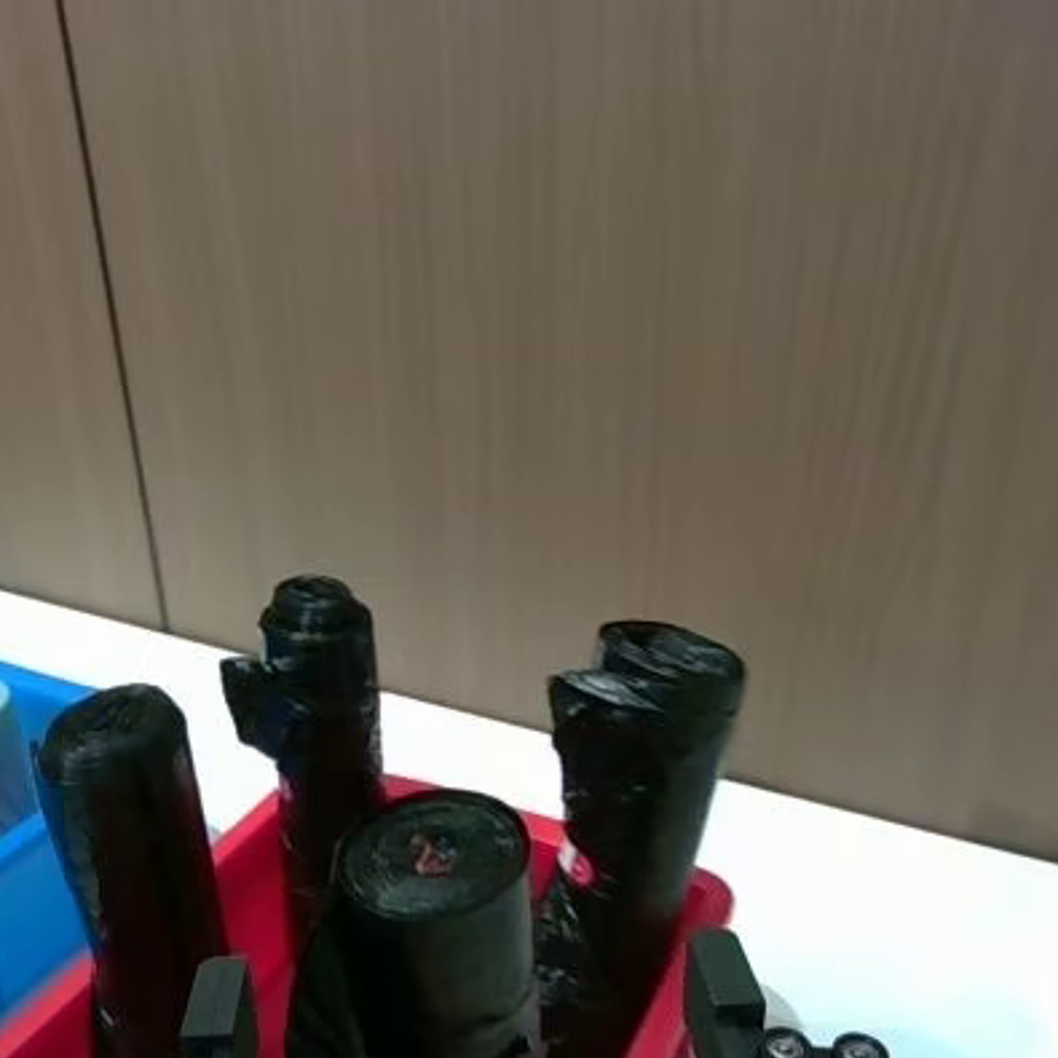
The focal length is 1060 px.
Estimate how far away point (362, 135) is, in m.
0.484
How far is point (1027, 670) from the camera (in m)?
0.443
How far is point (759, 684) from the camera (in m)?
0.506
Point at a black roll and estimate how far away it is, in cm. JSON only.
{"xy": [113, 764], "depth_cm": 27.4}
